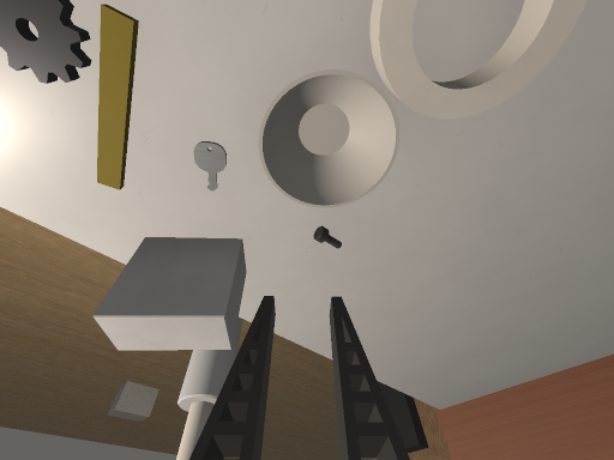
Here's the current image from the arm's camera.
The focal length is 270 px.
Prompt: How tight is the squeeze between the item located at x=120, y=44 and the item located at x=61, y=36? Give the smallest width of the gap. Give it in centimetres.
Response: Roughly 0.8 centimetres.

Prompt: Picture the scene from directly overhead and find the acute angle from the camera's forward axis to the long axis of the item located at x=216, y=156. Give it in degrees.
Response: Roughly 12 deg.

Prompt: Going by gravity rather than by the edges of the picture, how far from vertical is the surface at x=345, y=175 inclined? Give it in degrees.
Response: Roughly 35 deg.

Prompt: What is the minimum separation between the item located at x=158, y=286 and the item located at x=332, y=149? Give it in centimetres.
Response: Roughly 8.7 centimetres.

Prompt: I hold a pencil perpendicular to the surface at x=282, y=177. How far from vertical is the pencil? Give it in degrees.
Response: Roughly 64 deg.

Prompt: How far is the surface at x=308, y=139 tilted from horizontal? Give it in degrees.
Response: Roughly 1 deg.

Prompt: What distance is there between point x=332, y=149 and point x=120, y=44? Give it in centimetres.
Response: Roughly 15.2 centimetres.

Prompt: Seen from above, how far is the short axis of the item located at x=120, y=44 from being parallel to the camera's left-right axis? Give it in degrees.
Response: Roughly 29 deg.

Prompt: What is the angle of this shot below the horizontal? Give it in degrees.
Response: Roughly 51 deg.

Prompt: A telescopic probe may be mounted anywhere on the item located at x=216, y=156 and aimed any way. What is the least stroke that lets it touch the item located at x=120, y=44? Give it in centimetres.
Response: Roughly 4.7 centimetres.

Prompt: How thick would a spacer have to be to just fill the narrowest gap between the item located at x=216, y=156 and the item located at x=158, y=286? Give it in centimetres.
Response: Roughly 5.6 centimetres.

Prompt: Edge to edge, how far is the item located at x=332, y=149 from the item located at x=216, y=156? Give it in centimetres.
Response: Roughly 4.6 centimetres.

